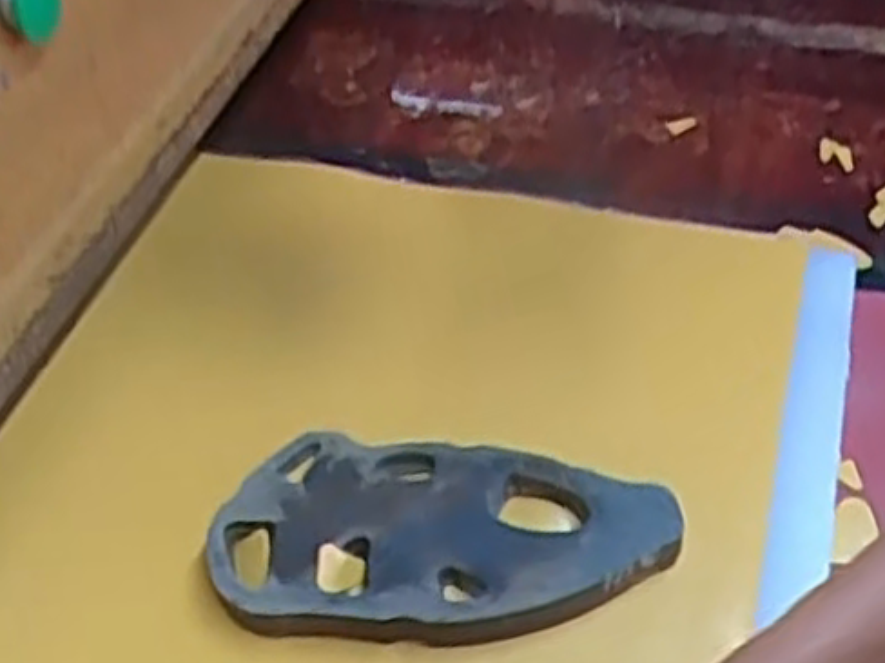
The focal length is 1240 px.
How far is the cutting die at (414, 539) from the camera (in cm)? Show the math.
Opposite edges: (211, 527), (676, 559)
Physical size ≈ 22.8 cm
Size in the image = √((676 - 211)² + (559 - 527)²) = 466 px
Distance from the camera = focal length × physical size / size in the image = 1240 × 22.8 / 466 = 60.7 cm
